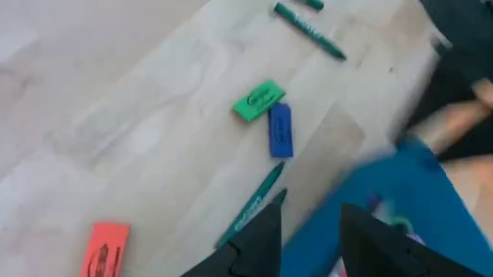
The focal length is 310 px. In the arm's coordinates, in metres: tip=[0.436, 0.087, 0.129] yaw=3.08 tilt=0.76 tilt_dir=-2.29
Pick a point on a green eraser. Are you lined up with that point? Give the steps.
Green eraser: at (258, 100)
Where the gripper would land if lowered vertically: (207, 227)
Gap right in the image ≈ 0.036 m
Gap up in the image ≈ 0.104 m
Image right, in the arm's axes = (cos(yaw), sin(yaw)) = (cos(3.08), sin(3.08)) = (-0.998, 0.062)
Image up, in the arm's axes = (-sin(yaw), cos(yaw)) = (-0.062, -0.998)
Move = gap right × image right + gap up × image up = 0.036 × (-0.998, 0.062) + 0.104 × (-0.062, -0.998) = (-0.042, -0.102) m
Target = tip + move = (0.436, 0.087) + (-0.042, -0.102) = (0.394, -0.015) m
Distance to move = √((-0.042)² + (-0.102)²) = 0.110 m
Lined up (within 0.02 m)? 0.110 ≥ 0.02, so no
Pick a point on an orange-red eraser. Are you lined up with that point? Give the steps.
Orange-red eraser: at (104, 249)
Where the gripper would land if lowered vertically: (207, 227)
Gap right in the image ≈ -0.063 m
Gap up in the image ≈ -0.014 m
Image right, in the arm's axes = (cos(yaw), sin(yaw)) = (cos(3.08), sin(3.08)) = (-0.998, 0.062)
Image up, in the arm's axes = (-sin(yaw), cos(yaw)) = (-0.062, -0.998)
Move = gap right × image right + gap up × image up = -0.063 × (-0.998, 0.062) + (-0.014) × (-0.062, -0.998) = (0.064, 0.010) m
Target = tip + move = (0.436, 0.087) + (0.064, 0.010) = (0.500, 0.097) m
Distance to move = √(0.064² + 0.010²) = 0.065 m
Lined up (within 0.02 m)? 0.065 ≥ 0.02, so no
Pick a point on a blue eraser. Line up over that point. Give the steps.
Blue eraser: at (280, 130)
Where the gripper would land if lowered vertically: (207, 227)
Gap right in the image ≈ 0.056 m
Gap up in the image ≈ 0.082 m
Image right, in the arm's axes = (cos(yaw), sin(yaw)) = (cos(3.08), sin(3.08)) = (-0.998, 0.062)
Image up, in the arm's axes = (-sin(yaw), cos(yaw)) = (-0.062, -0.998)
Move = gap right × image right + gap up × image up = 0.056 × (-0.998, 0.062) + 0.082 × (-0.062, -0.998) = (-0.061, -0.078) m
Target = tip + move = (0.436, 0.087) + (-0.061, -0.078) = (0.375, 0.009) m
Distance to move = √((-0.061)² + (-0.078)²) = 0.099 m
Already lined up (within 0.02 m)? 0.099 ≥ 0.02, so no
